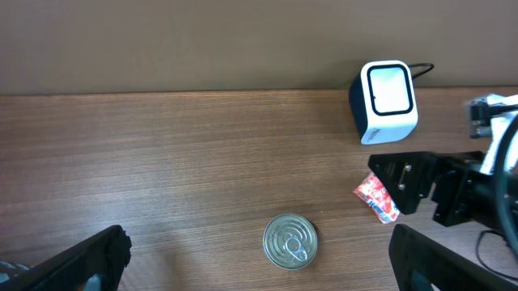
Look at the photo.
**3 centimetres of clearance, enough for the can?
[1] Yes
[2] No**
[2] No

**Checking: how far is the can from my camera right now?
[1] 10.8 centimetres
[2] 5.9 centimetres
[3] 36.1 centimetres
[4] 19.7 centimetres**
[3] 36.1 centimetres

